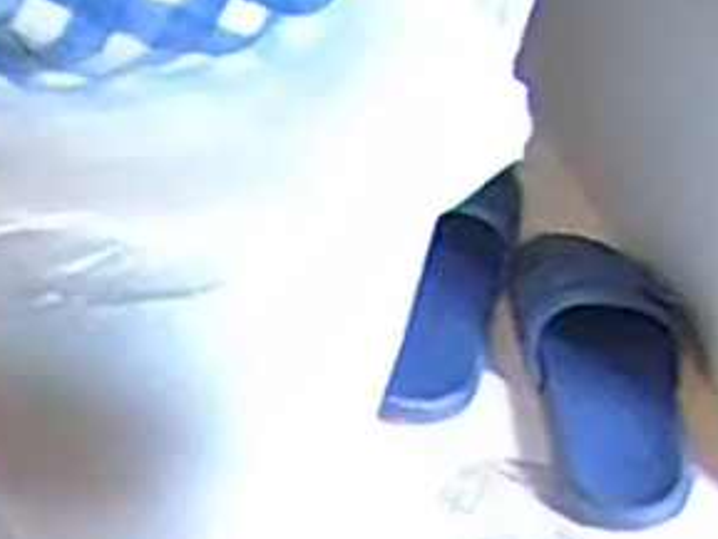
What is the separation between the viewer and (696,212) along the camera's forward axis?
5.181 ft

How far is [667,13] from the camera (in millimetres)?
1329

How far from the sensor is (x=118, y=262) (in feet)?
2.233

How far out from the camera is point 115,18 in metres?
0.698

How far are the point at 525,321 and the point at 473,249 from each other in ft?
0.229

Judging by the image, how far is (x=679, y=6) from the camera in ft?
4.286

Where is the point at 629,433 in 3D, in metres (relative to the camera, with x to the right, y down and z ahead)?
(0.195, 0.118, 1.143)

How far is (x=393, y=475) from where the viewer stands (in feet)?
3.662

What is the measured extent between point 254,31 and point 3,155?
0.124 metres

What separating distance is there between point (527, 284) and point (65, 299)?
0.609 meters

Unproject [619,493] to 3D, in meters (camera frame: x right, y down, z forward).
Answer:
(0.182, 0.156, 1.110)

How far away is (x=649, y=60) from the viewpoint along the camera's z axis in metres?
1.423

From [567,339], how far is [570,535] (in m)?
0.159

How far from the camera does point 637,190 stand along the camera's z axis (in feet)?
5.261

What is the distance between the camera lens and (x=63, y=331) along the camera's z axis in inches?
28.58

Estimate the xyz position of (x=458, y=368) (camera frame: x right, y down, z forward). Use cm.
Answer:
(7.3, 7.2, 116.5)
